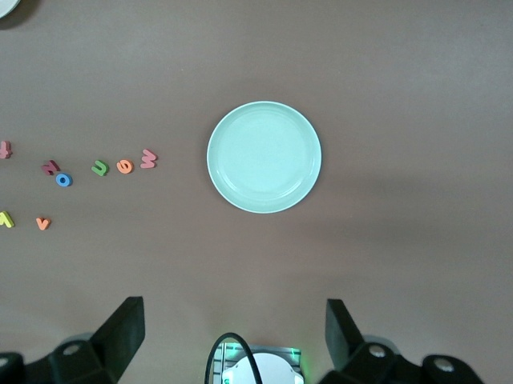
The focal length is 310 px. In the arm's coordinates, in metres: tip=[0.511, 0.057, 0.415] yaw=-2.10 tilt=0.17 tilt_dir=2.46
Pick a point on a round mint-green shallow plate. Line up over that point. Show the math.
Round mint-green shallow plate: pixel (264, 146)
Spot straight below the gripper: (256, 161)
Offset right in the picture ~ 0.016 m
Offset up in the picture ~ 0.028 m
Picture right, in the arm's axes = (cos(yaw), sin(yaw)) = (cos(-2.10), sin(-2.10)) = (-0.505, -0.863)
Picture up, in the arm's axes = (-sin(yaw), cos(yaw)) = (0.863, -0.505)
Move = offset right * picture right + offset up * picture up = 0.016 * (-0.505, -0.863) + 0.028 * (0.863, -0.505) = (0.016, -0.028) m
Goal = tip + move = (0.511, 0.057) + (0.016, -0.028) = (0.527, 0.029) m
Distance to move = sqrt(0.016**2 + (-0.028)**2) = 0.032 m
Lined up before moving (within 0.02 m)? 0.032 >= 0.02, so no
